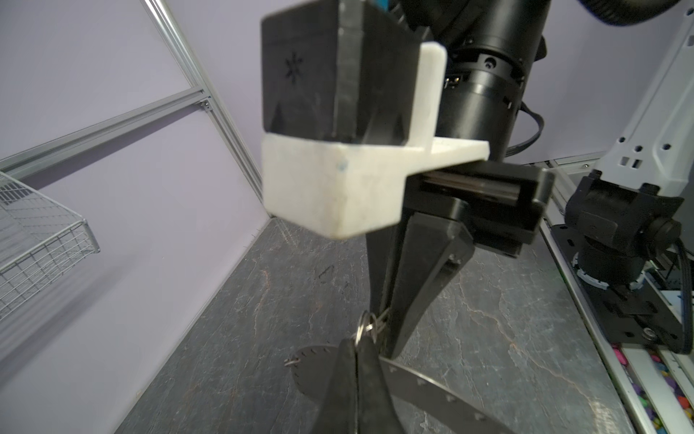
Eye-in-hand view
Depth reading at point (509, 389) (cm)? Answer in a sentence.
Answer: Its depth is about 28.6 centimetres.
How far is point (604, 348) from where the picture was taken (cm)? Tell me briefly.
Answer: 28.8 centimetres, roughly.
How far does point (525, 30) lie from the point of view of this shot (cm)? Tell me briefly.
Answer: 12.0 centimetres or so.
Pick the farther one: point (112, 156) or point (511, 33). Answer in a sentence.
Answer: Point (112, 156) sits farther back.
Depth of point (106, 370) from the viewer (cm)? Answer in a sentence.
Answer: It's roughly 43.6 centimetres from the lens.
